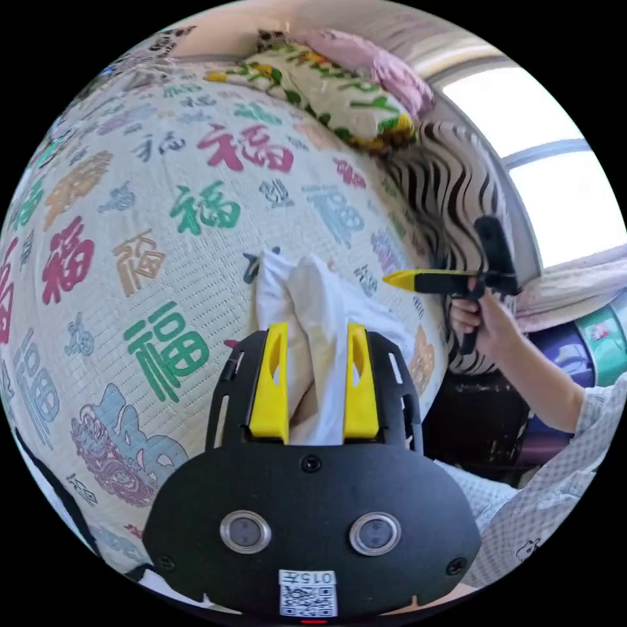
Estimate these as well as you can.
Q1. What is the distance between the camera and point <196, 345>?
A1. Estimated at 202mm.

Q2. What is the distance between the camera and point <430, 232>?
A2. Estimated at 709mm.

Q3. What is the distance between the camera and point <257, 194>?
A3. Estimated at 276mm.

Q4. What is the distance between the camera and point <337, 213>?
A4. Estimated at 386mm.

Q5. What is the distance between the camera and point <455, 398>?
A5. Estimated at 636mm.

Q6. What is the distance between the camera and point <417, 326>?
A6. Estimated at 501mm.

